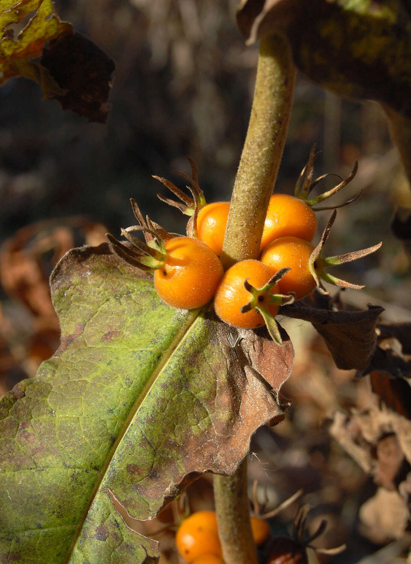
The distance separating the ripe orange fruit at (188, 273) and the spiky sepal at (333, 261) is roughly 0.7 inches.
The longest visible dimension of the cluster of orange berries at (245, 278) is 1.2 inches.
